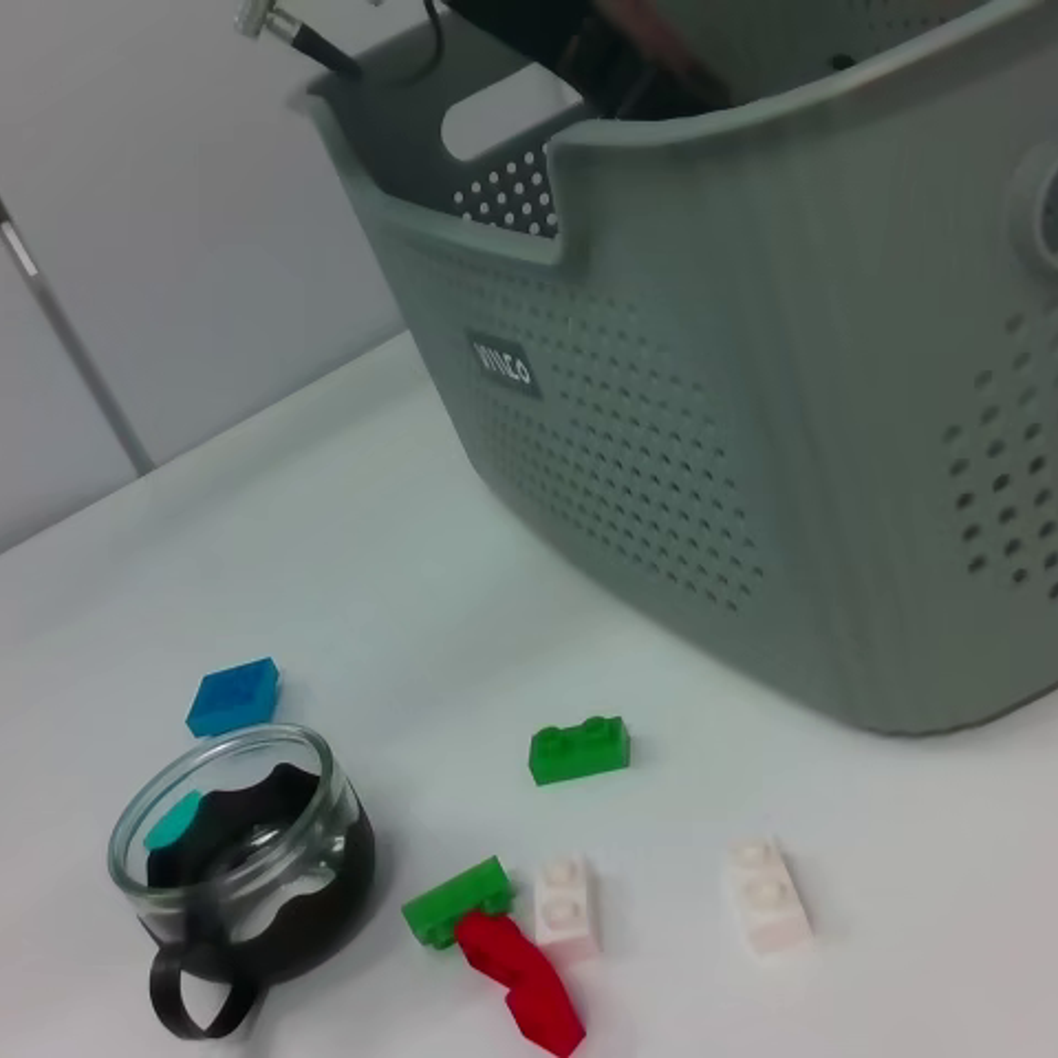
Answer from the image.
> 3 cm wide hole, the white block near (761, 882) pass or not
Yes
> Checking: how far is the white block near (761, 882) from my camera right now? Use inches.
14.0 in
